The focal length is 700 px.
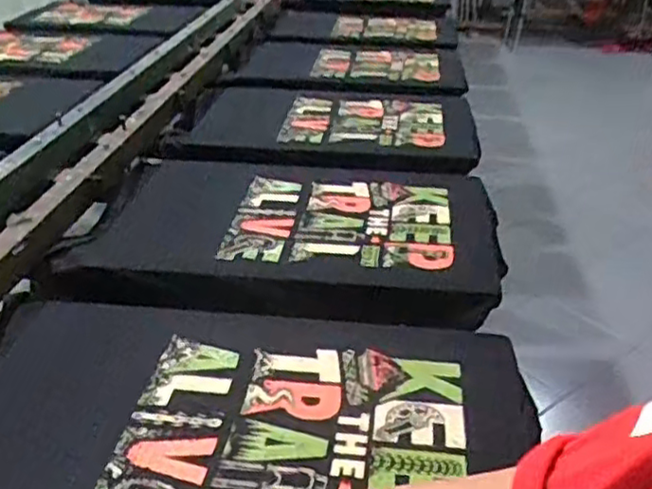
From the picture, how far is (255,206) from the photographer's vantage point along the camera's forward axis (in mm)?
1163

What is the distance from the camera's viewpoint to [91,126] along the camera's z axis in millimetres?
1373

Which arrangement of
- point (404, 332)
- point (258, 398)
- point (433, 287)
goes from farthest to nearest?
point (433, 287)
point (404, 332)
point (258, 398)

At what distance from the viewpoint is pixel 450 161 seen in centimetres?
131.1

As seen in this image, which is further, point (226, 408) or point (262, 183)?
point (262, 183)

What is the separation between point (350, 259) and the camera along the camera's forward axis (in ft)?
3.363

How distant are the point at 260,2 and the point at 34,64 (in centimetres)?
79.2

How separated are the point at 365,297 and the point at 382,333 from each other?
0.406 feet

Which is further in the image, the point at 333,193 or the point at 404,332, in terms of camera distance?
the point at 333,193

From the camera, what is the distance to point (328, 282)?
0.971 m

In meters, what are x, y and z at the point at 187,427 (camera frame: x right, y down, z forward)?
(-0.144, 0.191, 0.723)

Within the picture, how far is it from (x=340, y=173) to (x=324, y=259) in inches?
11.45

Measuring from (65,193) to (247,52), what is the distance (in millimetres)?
1133

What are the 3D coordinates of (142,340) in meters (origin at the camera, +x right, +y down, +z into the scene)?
(-0.228, 0.120, 0.865)

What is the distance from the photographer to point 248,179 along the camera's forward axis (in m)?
1.219

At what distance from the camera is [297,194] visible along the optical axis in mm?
1193

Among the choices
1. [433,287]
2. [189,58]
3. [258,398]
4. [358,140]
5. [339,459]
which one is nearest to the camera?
[339,459]

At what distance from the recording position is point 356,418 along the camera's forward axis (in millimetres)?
734

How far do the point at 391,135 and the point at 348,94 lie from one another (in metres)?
0.195

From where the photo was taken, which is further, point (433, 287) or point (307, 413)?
point (433, 287)

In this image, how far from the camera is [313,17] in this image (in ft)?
7.256

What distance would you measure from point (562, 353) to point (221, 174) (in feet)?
4.574

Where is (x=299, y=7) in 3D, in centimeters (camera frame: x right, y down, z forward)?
(-8.2, -74.9, 219.6)
